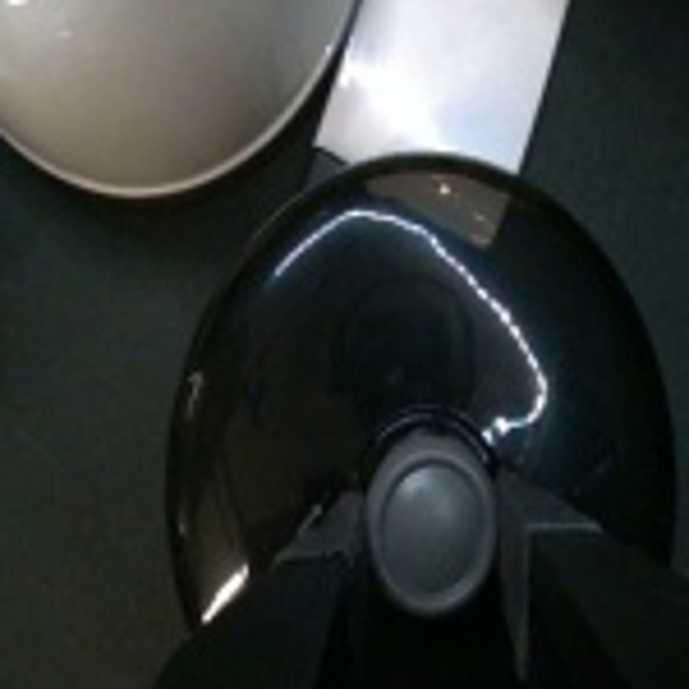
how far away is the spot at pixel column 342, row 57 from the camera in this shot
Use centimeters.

Somewhere near 18.3 cm.

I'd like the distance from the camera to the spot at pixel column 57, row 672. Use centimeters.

The depth is 18.4 cm.

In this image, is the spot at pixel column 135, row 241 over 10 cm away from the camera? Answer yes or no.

Yes.

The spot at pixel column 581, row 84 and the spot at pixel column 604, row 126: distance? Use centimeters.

1.0 cm or so.

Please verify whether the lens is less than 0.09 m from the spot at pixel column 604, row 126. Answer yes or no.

No.

